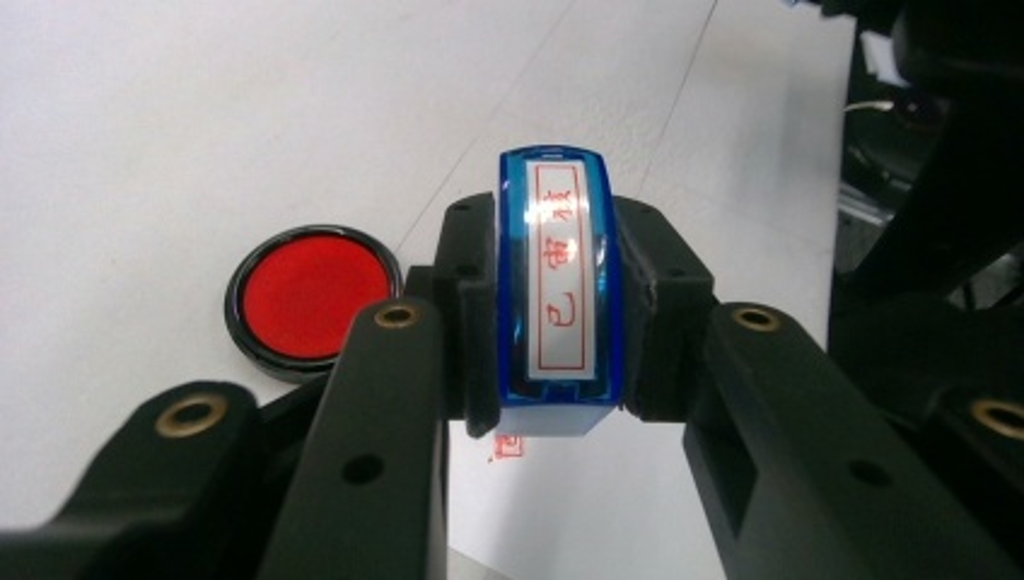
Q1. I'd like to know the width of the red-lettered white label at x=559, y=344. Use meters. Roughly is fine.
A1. 0.01m

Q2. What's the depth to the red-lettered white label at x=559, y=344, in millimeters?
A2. 93mm

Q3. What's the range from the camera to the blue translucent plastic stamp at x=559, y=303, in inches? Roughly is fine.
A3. 4in

